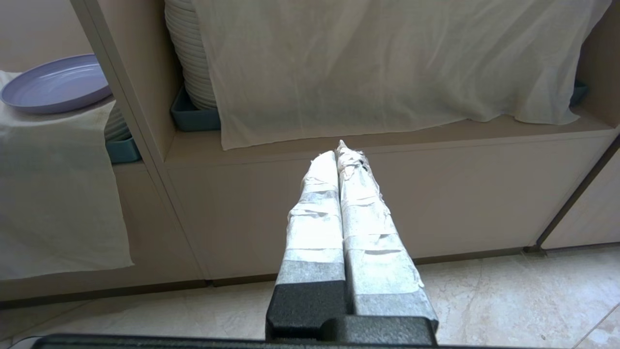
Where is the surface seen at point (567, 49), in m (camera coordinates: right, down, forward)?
(0.433, -0.215, 0.521)

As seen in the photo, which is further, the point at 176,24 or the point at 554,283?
the point at 554,283

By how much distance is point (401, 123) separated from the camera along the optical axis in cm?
56.0

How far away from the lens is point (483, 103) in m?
0.571

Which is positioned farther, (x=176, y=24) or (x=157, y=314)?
(x=157, y=314)

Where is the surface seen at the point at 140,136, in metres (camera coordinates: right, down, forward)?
(-0.260, -0.062, 0.471)

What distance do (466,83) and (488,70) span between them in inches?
1.75

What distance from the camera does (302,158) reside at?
0.530m

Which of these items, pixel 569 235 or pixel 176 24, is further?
pixel 569 235

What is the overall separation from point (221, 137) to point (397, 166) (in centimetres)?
32.0

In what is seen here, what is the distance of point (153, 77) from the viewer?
49.0 centimetres

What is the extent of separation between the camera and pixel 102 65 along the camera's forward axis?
401 mm

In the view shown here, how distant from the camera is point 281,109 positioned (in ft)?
1.789

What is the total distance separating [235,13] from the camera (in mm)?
453

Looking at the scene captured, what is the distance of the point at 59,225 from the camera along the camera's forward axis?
53.1 cm

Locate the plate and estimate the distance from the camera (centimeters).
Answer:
(55,84), 55.7 centimeters

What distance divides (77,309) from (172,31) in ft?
2.230

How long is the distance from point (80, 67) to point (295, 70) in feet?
1.382
